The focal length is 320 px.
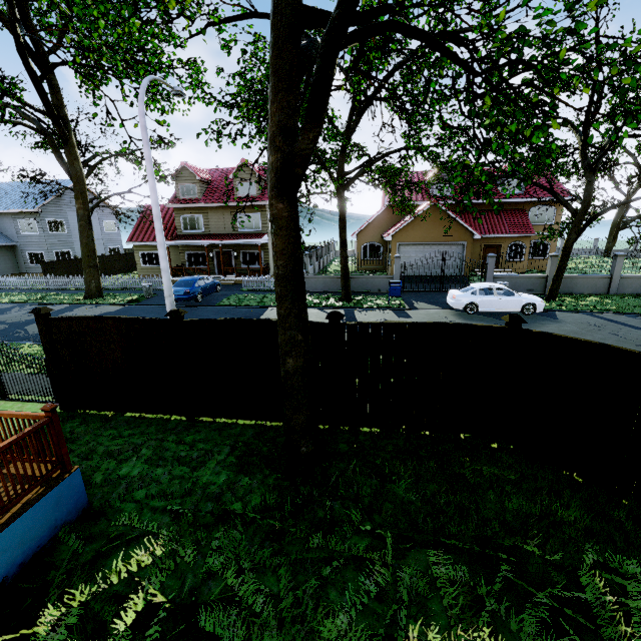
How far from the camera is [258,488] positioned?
5.38m

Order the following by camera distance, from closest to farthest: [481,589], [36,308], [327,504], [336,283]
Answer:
1. [481,589]
2. [327,504]
3. [36,308]
4. [336,283]

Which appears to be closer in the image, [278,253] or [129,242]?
[278,253]

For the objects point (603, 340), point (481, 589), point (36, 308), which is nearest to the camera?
point (481, 589)

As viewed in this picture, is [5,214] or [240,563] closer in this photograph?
[240,563]

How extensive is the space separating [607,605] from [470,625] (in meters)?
1.79

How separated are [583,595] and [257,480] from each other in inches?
178

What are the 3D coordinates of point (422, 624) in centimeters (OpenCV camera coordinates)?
(110, 329, 347)

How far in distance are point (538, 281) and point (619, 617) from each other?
822 inches

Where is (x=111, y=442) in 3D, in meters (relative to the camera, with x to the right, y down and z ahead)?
(-4.35, 2.54, 6.68)

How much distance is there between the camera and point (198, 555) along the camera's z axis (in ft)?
14.0

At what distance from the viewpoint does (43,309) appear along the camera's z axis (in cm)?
723

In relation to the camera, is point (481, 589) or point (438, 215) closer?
point (481, 589)

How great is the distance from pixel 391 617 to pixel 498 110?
711 cm

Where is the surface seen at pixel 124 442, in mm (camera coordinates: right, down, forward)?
(-4076, 2533, 6672)

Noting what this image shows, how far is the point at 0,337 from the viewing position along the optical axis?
14.4m

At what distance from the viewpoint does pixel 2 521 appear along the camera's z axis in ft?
13.0

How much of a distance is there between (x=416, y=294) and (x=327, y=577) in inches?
732

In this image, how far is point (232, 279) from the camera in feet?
84.7

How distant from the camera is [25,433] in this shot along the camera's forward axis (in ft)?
13.6

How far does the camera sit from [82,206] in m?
20.1

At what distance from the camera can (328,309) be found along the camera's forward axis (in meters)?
18.0

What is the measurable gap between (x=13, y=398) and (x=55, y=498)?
6.28 m
